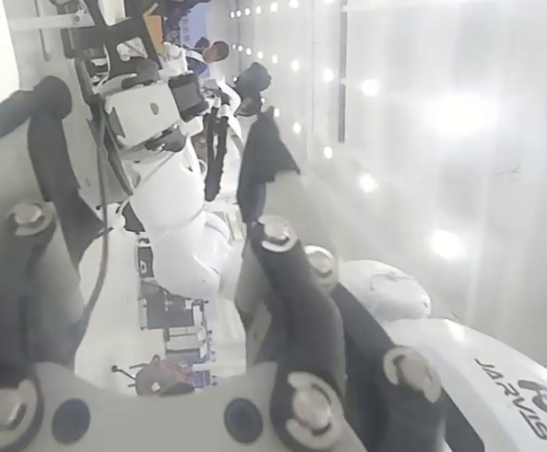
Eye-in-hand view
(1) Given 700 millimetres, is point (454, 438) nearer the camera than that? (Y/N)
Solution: Y
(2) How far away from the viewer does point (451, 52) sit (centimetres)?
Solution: 471.9 centimetres
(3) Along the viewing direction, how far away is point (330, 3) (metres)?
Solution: 6.100 metres
